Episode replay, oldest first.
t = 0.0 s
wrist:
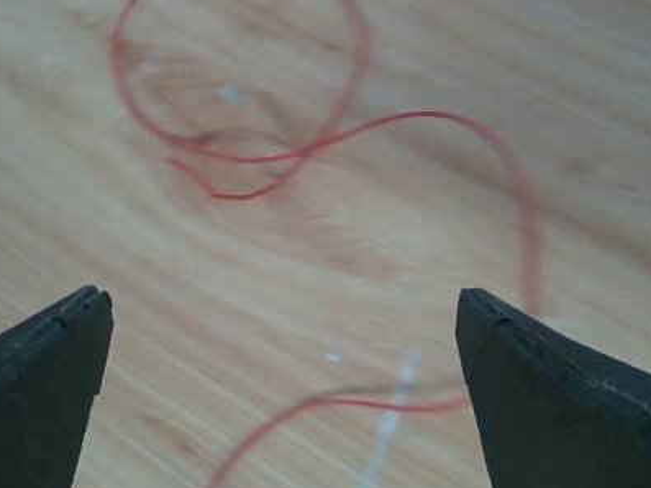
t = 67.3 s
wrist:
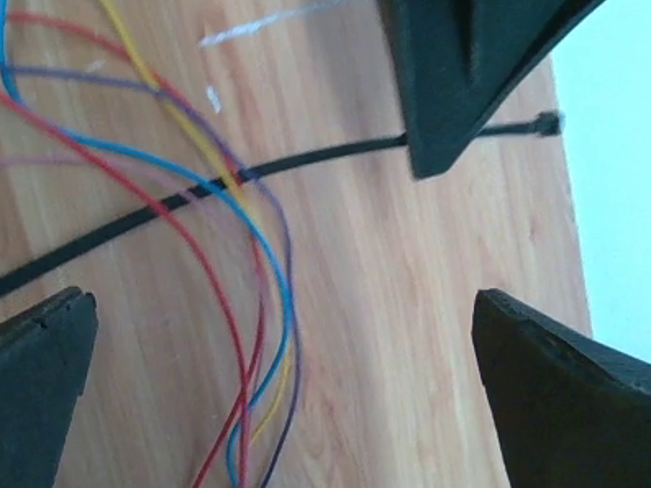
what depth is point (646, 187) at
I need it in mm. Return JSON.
{"value_mm": 494}
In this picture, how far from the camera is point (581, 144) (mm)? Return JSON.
{"value_mm": 510}
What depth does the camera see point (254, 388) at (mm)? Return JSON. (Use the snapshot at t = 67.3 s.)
{"value_mm": 230}
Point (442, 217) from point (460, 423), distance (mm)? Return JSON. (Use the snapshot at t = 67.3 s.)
{"value_mm": 111}
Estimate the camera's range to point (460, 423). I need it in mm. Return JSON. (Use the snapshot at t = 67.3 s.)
{"value_mm": 350}
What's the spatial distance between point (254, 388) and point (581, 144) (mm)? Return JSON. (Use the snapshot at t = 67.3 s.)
{"value_mm": 383}
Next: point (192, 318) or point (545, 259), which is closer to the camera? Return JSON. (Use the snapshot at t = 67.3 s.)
{"value": "point (192, 318)"}
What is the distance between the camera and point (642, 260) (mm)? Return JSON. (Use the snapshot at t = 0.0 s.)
{"value_mm": 227}
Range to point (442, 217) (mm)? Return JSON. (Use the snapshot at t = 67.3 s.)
{"value_mm": 343}
